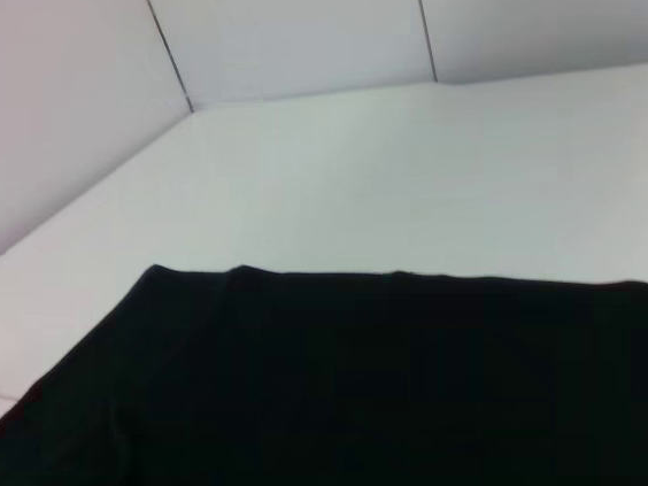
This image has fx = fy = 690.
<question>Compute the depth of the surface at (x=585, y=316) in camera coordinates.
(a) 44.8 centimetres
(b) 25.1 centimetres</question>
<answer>a</answer>
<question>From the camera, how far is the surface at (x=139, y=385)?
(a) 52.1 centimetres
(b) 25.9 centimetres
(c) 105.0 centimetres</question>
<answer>a</answer>
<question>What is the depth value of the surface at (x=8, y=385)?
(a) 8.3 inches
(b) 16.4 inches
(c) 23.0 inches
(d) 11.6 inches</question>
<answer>c</answer>
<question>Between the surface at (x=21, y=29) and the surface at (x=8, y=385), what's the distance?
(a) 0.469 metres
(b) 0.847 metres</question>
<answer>a</answer>
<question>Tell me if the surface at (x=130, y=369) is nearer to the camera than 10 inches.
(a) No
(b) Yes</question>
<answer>a</answer>
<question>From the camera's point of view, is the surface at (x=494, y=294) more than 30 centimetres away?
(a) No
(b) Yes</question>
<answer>b</answer>
